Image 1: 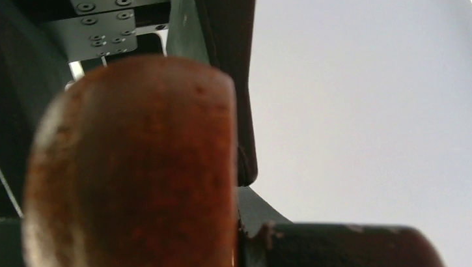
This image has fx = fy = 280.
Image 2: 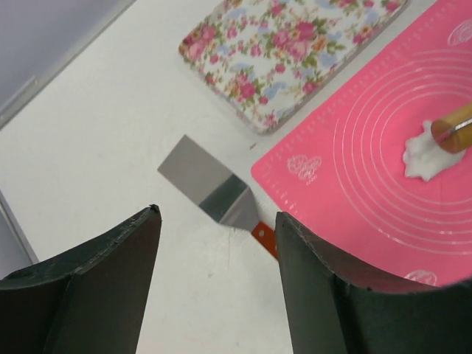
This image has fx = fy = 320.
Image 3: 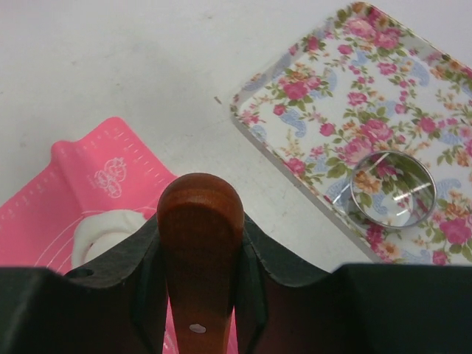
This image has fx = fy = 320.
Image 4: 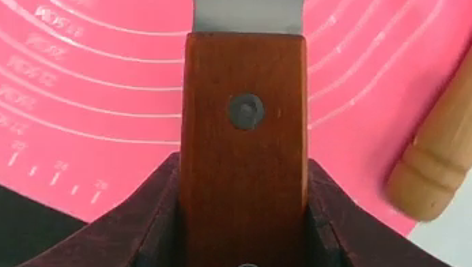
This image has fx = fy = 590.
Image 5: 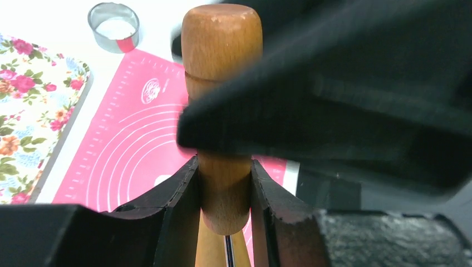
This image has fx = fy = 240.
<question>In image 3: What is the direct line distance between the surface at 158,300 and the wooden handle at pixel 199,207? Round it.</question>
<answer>Around 3 cm.</answer>
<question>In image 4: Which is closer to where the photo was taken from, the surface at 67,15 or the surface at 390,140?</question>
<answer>Closer: the surface at 67,15</answer>
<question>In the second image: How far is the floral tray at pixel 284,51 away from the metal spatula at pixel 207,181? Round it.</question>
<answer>22 cm</answer>
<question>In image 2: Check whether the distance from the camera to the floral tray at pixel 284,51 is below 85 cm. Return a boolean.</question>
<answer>True</answer>
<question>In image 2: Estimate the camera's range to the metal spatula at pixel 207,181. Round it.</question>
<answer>47 cm.</answer>
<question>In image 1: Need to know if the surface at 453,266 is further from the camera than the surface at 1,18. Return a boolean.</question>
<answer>True</answer>
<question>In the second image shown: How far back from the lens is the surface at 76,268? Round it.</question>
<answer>About 8 cm.</answer>
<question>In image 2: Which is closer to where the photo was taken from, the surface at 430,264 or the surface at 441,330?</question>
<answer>The nearer one is the surface at 441,330.</answer>
